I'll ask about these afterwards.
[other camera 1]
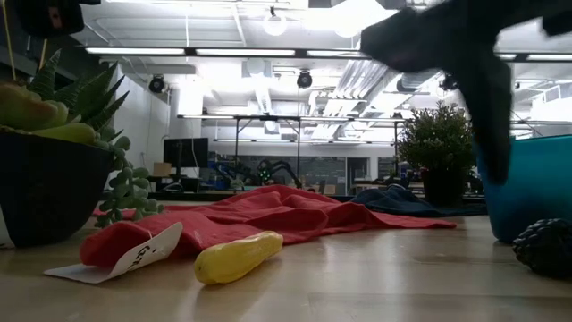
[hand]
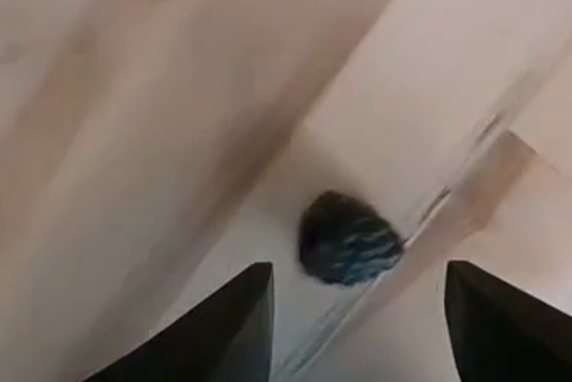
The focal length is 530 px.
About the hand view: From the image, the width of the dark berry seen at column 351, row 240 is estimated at 1.0 inches.
